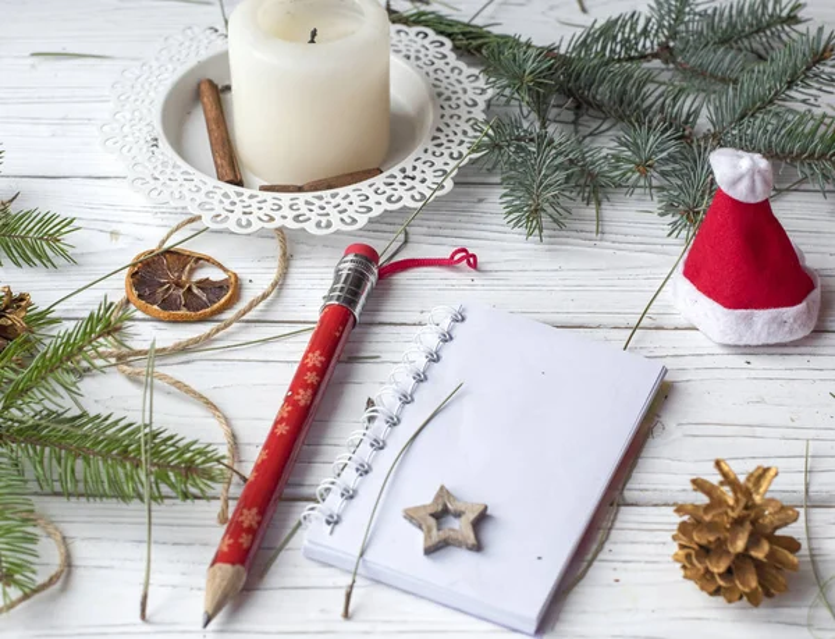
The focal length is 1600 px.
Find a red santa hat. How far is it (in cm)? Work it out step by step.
Pixel: (745, 263)
Opposite edges: (728, 149), (757, 343)
Span in pixels = √((757 − 728)² + (343 − 149)²) = 196 px
True span ≈ 7.9 cm
Depth = focal length × true span / span in pixels = 1600 × 7.9 / 196 = 64.5 cm
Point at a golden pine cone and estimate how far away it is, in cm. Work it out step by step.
Pixel: (736, 538)
Opposite edges: (722, 460), (752, 604)
Span in pixels = √((752 − 722)² + (604 − 460)²) = 147 px
True span ≈ 5.1 cm
Depth = focal length × true span / span in pixels = 1600 × 5.1 / 147 = 55.5 cm
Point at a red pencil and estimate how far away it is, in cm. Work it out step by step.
Pixel: (290, 428)
Opposite edges: (203, 625), (368, 247)
Span in pixels = √((368 − 203)² + (625 − 247)²) = 412 px
True span ≈ 15.5 cm
Depth = focal length × true span / span in pixels = 1600 × 15.5 / 412 = 60.2 cm
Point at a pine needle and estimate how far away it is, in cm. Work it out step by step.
Pixel: (145, 471)
Opposite edges: (145, 618), (150, 343)
Span in pixels = √((150 − 145)² + (618 − 343)²) = 275 px
True span ≈ 10.1 cm
Depth = focal length × true span / span in pixels = 1600 × 10.1 / 275 = 58.8 cm
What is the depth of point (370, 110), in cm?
69.9
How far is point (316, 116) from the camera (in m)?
0.685
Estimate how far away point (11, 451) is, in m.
0.586
